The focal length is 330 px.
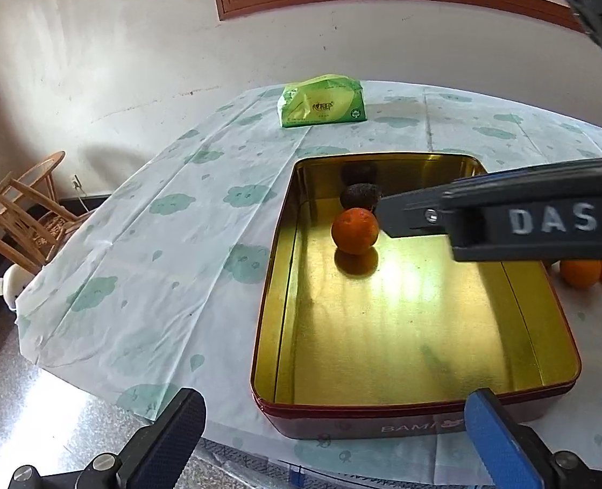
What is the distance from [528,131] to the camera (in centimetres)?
44.7

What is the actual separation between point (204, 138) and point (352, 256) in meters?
0.409

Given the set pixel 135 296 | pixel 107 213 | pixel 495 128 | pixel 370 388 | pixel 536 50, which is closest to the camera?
pixel 370 388

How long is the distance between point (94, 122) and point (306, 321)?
5.554ft

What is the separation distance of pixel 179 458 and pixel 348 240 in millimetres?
203

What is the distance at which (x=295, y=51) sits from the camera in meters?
0.910

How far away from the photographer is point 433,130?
451mm

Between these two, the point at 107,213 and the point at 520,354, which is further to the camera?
the point at 107,213

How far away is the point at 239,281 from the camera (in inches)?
10.66

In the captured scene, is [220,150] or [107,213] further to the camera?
[220,150]

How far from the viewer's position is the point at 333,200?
330 millimetres

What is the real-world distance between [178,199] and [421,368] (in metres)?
0.342

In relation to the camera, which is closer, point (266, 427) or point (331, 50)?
point (266, 427)

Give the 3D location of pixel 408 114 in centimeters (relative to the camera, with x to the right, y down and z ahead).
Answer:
(17.2, -22.6, 51.0)

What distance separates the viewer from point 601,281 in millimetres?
204

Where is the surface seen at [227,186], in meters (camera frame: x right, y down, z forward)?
(-0.090, -0.073, 0.399)

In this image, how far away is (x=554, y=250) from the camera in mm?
59

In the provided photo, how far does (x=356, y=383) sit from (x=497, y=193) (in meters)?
0.155

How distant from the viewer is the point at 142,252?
33.0 cm

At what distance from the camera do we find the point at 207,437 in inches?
6.91

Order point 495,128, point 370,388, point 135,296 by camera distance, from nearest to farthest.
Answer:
point 370,388 → point 135,296 → point 495,128

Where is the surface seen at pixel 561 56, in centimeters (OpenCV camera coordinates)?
(68.1, -57.0, 59.3)

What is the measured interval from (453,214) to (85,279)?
37.4 cm
